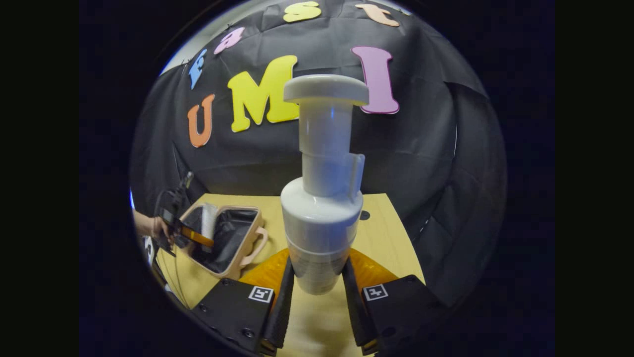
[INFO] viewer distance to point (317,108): 5.8 centimeters.
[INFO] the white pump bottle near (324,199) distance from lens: 8.0 centimeters.
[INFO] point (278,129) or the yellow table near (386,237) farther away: Point (278,129).
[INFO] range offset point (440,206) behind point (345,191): 65.0 centimeters.
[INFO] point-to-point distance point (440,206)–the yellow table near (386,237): 55.6 centimeters.
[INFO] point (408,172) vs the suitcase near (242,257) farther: Point (408,172).
